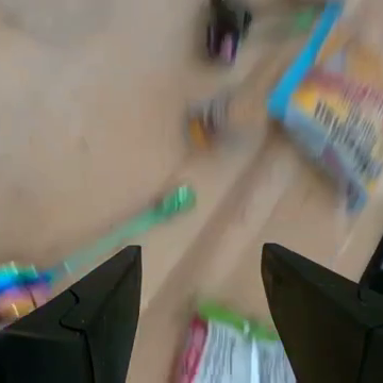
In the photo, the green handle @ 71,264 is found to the left of the gripper.
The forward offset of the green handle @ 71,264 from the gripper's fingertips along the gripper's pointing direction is 10.4 centimeters.
